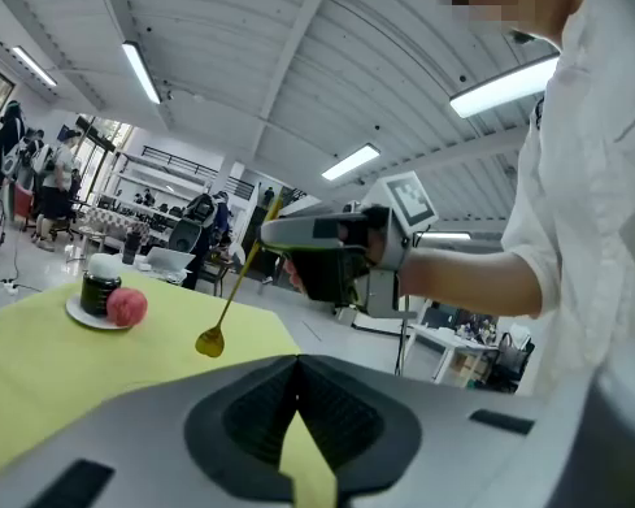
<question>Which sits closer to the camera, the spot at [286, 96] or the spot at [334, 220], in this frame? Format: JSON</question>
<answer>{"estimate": "spot at [334, 220]"}</answer>
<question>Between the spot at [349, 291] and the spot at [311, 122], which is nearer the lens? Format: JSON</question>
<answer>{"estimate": "spot at [349, 291]"}</answer>
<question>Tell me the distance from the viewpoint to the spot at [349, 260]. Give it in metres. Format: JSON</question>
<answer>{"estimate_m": 0.205}</answer>
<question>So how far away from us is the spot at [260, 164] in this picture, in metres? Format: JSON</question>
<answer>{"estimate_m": 3.426}</answer>
